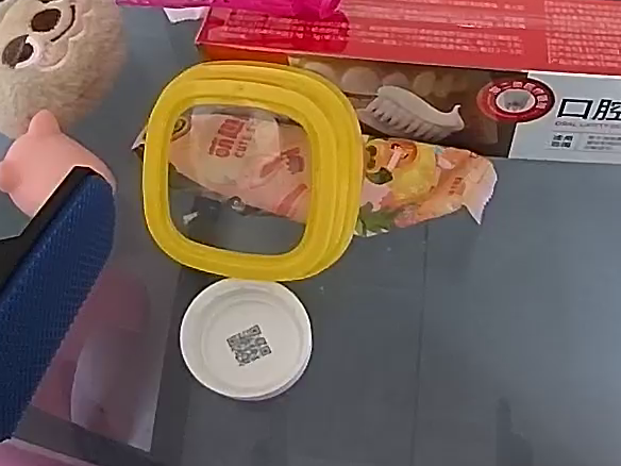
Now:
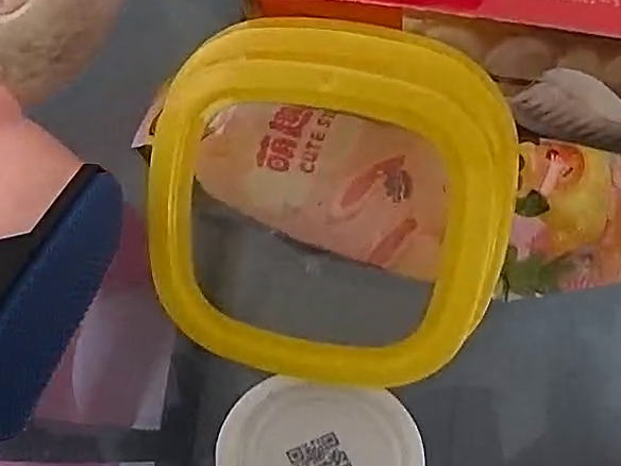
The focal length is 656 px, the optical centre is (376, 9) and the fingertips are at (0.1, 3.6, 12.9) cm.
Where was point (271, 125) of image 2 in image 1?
[218, 131]
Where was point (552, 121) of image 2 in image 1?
[394, 125]
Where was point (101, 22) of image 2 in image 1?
[110, 72]
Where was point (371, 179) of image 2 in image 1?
[278, 161]
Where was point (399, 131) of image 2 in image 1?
[296, 132]
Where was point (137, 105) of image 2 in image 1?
[134, 124]
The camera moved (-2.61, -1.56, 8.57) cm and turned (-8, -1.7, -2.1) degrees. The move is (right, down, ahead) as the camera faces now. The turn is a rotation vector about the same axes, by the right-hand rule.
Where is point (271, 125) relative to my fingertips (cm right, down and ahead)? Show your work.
Match in image 1: (218, 131)
Lens distortion: small
Corrected for the turn = (218, 131) rotated by (8, 1.7, 2.1) degrees = (238, 32)
Parallax in y = 32 - 125 = -93 px
Pixels from centre = 32 - 9 = 23 px
Depth = (focal length × move down - pixels from centre × move ahead) / parallax = (656 × (-1.56) - 23 × 8.57) / (-93) = (-1023.36 - 197.11) / (-93) = -1220.47 / (-93) = 13.1 cm
Right of the camera = (x - centre x) × depth / focal length = (271 - 376) × 13.1 / 656 = -2.1 cm
Down from the camera = (y - centre y) × depth / focal length = (125 - 9) × 13.1 / 656 = 2.3 cm
Offset = (right, down, depth) - fingertips = (-2.1, 2.3, 13.1) - (0.1, 3.6, 12.9) = (-2.2, -1.3, 0.2) cm
If I closed now, would that point be between the fingertips? maybe
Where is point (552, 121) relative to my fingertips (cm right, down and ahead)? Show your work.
Match in image 1: (394, 125)
Lens distortion: small
Corrected for the turn = (394, 125) rotated by (8, 1.7, 2.1) degrees = (411, 33)
Parallax in x = 411 - 552 = -141 px
Pixels from centre = 411 - 376 = 35 px
Depth = (focal length × move right - pixels from centre × move ahead) / parallax = (656 × (-2.61) - 35 × 8.57) / (-141) = (-1712.16 - 299.95) / (-141) = -2012.11 / (-141) = 14.3 cm
Right of the camera ≈ 4.0 cm
Down from the camera ≈ 2.5 cm
Offset = (right, down, depth) - fingertips = (4.0, 2.5, 14.3) - (0.1, 3.6, 12.9) = (3.9, -1.1, 1.4) cm
If I closed now, would that point be between the fingertips? no
